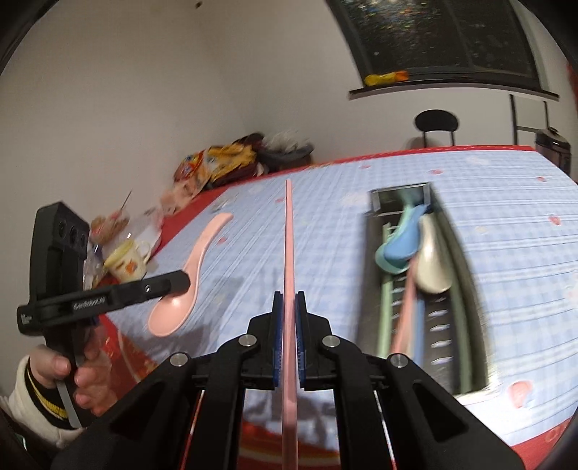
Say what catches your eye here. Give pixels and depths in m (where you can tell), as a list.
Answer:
- pink chopstick [289,246]: 0.156 m
- pink spoon [192,275]: 0.185 m
- metal utensil tray [470,289]: 0.129 m
- cream spoon [432,260]: 0.196 m
- blue spoon [405,246]: 0.215 m
- desk [506,224]

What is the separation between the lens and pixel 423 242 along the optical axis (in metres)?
0.21

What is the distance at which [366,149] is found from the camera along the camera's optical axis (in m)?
1.20

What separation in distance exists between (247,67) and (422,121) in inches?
43.41

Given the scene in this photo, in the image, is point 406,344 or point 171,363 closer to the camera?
point 171,363

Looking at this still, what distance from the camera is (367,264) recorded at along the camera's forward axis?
25.1cm

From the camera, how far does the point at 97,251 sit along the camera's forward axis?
1.643 feet

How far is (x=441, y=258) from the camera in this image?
0.19m

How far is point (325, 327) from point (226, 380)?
0.05m

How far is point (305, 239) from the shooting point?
343 millimetres

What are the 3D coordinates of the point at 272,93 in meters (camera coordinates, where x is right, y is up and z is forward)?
(-0.091, 0.928, 1.177)

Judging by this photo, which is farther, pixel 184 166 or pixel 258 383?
pixel 184 166

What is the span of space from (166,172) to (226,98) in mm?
739

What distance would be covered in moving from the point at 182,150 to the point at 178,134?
0.308 feet

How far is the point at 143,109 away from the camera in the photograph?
0.75 metres

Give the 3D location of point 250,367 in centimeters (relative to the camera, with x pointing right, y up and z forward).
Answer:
(-1.3, -4.5, 6.9)

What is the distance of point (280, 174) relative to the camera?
69.1 centimetres

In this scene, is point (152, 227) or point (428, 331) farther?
point (152, 227)
